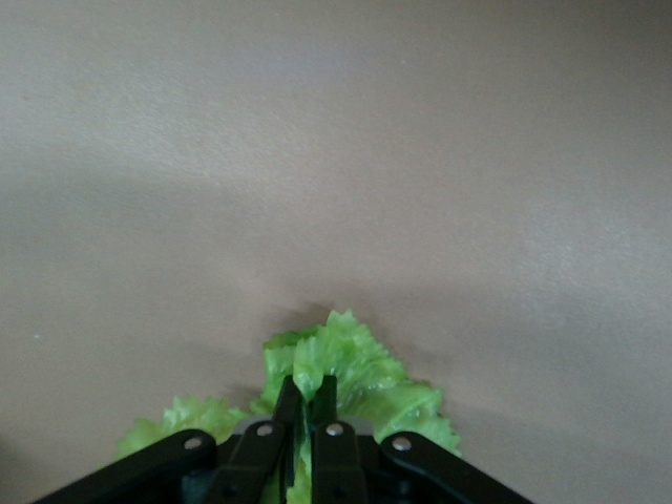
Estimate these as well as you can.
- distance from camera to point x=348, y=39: 6.4 inches
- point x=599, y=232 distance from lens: 6.4 inches
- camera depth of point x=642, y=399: 6.4 inches
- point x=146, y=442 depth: 6.0 inches
